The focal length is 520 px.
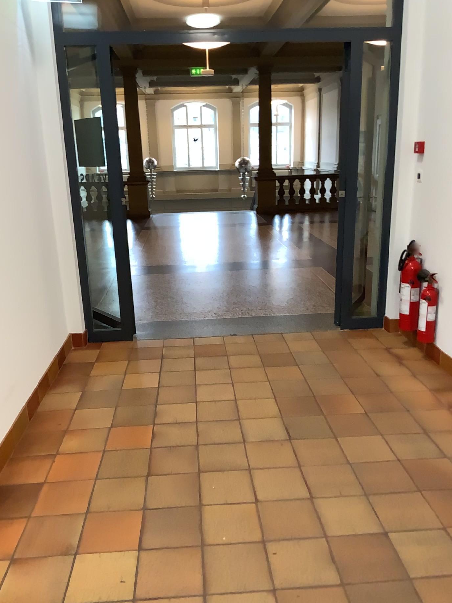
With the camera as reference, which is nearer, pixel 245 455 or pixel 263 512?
pixel 263 512

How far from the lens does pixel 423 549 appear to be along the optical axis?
81.9 inches

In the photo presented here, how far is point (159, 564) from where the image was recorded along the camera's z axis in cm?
203

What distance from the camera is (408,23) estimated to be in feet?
12.6

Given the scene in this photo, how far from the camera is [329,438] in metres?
2.88

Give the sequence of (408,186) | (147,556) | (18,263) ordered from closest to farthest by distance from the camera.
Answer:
(147,556) < (18,263) < (408,186)

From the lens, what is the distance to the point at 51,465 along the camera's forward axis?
266cm

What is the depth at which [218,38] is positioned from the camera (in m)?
3.91

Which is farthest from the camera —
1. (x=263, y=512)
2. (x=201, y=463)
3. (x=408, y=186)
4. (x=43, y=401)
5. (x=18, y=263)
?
(x=408, y=186)

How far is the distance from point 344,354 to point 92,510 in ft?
7.64

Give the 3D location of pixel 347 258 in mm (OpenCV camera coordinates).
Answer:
(1013, -362, 4381)

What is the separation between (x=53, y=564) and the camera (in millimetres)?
2037

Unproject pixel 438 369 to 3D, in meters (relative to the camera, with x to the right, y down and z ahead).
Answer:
(1.49, 0.47, 3.67)

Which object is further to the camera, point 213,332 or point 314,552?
point 213,332

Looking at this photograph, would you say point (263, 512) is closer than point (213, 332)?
Yes

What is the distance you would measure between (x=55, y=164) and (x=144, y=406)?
1963mm

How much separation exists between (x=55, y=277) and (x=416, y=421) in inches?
105

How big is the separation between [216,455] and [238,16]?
3170mm

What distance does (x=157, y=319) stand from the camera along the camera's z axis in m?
4.85

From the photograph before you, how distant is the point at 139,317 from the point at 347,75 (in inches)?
107

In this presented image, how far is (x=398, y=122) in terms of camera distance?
406 centimetres

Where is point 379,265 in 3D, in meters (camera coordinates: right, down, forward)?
(1.30, -0.31, 4.46)

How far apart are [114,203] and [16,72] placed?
4.08ft
